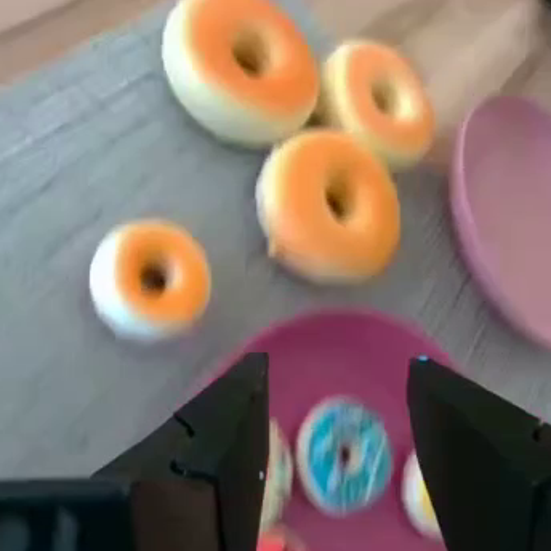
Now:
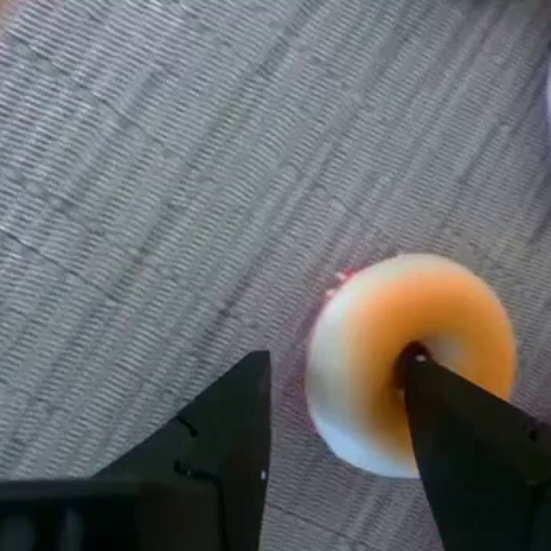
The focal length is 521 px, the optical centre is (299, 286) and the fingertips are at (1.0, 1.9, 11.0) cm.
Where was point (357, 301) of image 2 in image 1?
[114, 241]
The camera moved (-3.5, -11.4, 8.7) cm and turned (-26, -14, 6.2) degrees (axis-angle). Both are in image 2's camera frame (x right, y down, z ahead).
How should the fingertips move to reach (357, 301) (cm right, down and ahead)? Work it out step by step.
Same point in image 1: (114, 241)
Lens distortion: small
Without the rotation = (114, 241) rotated by (26, 14, -6.2) degrees = (216, 1)
Disparity in y = 1 - 301 = -300 px
Pixels from centre = 1 - 286 = -285 px
Depth = (focal length * move down - pixels from centre * move ahead) / disparity = (521 * (-11.4) - (-285) * 8.7) / (-300) = (-5939.4 - (-2479.5)) / (-300) = -3459.9 / (-300) = 11.5 cm
Right of the camera = (x - centre x) * depth / focal length = (357 - 299) * 11.5 / 521 = 1.3 cm
Down from the camera = (y - centre y) * depth / focal length = (301 - 286) * 11.5 / 521 = 0.3 cm
Offset = (right, down, depth) - fingertips = (1.3, 0.3, 11.5) - (1.0, 1.9, 11.0) = (0.3, -1.6, 0.5) cm
Would the fingertips close on that exact spot? maybe
